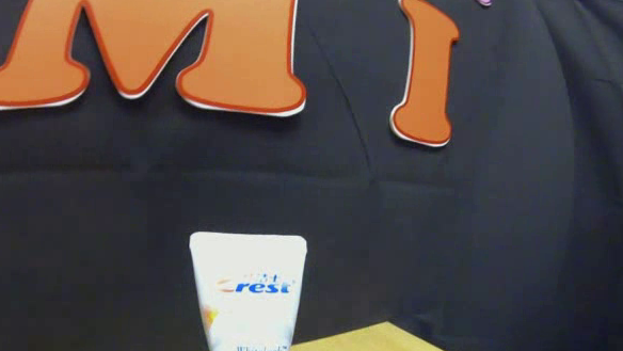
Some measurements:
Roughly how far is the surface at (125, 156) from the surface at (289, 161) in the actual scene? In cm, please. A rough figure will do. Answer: 21
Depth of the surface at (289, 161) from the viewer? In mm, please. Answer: 462
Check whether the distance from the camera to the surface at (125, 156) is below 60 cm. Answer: yes
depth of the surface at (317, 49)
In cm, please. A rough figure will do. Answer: 46
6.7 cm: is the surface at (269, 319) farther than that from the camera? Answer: yes
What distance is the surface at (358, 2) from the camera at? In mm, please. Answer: 494
